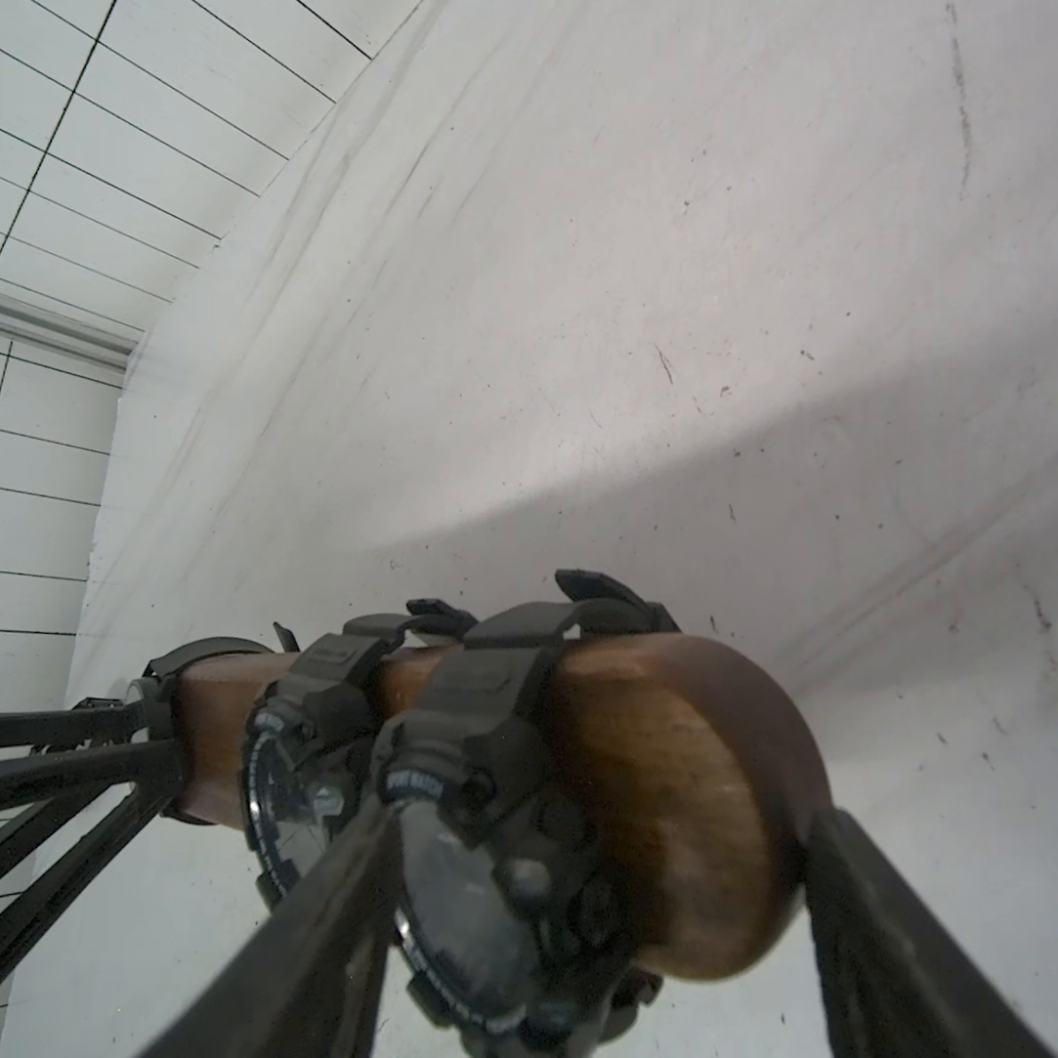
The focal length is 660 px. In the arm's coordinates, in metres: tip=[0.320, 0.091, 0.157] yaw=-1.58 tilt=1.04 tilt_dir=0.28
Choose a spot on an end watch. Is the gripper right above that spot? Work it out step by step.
End watch: at (503, 859)
Where the gripper would land: (632, 847)
Offset right in the image ≈ -0.017 m
Offset up in the image ≈ -0.002 m
Image right, in the arm's axes = (cos(yaw), sin(yaw)) = (cos(-1.58), sin(-1.58)) = (-0.009, -1.000)
Image up, in the arm's axes = (-sin(yaw), cos(yaw)) = (1.000, -0.009)
Move = offset right * image right + offset up * image up = -0.017 * (-0.009, -1.000) + (-0.002) * (1.000, -0.009) = (-0.002, 0.017) m
Target = tip + move = (0.320, 0.091) + (-0.002, 0.017) = (0.318, 0.108) m
Length of the move = sqrt((-0.002)^2 + 0.017^2) = 0.017 m
Lined up (within 0.02 m)? 0.017 < 0.02, so yes
